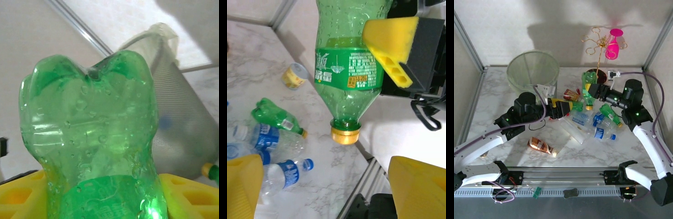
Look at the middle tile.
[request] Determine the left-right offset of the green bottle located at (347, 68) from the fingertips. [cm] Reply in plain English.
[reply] In the left-right direction, the green bottle located at (347, 68) is displaced from the claw by 1.6 cm right.
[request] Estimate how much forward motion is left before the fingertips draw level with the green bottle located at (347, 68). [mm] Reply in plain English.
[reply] Measured along the approach axis, the fingertips are short of the green bottle located at (347, 68) by 71 mm.
